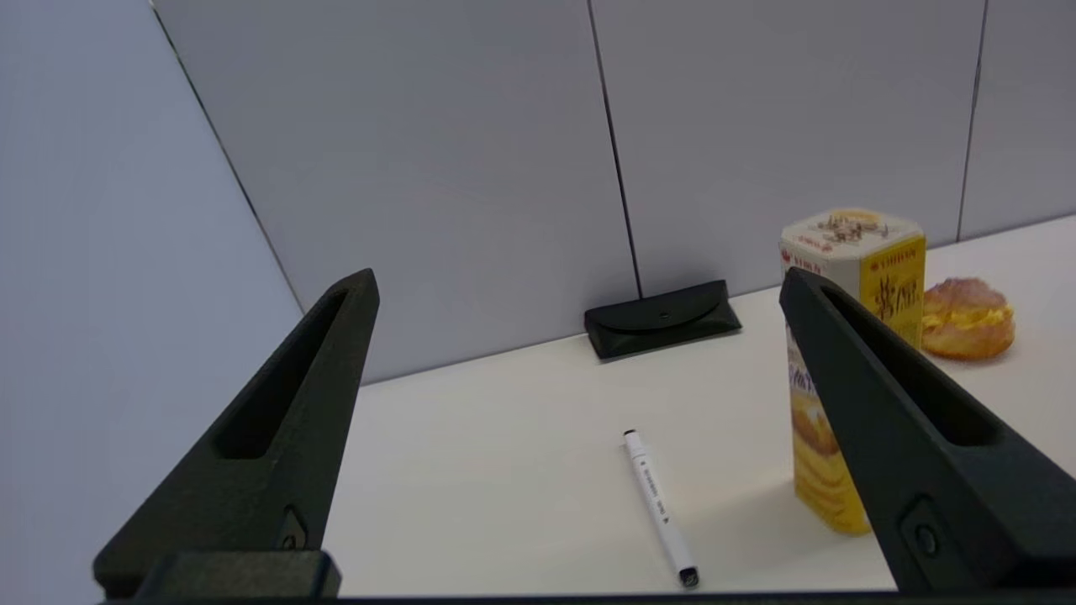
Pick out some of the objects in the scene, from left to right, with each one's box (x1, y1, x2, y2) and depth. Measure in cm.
white marker pen: [624, 429, 699, 588]; 38.1 cm
yellow carton box: [780, 209, 926, 534]; 27.2 cm
bread bun: [922, 278, 1015, 360]; 47.5 cm

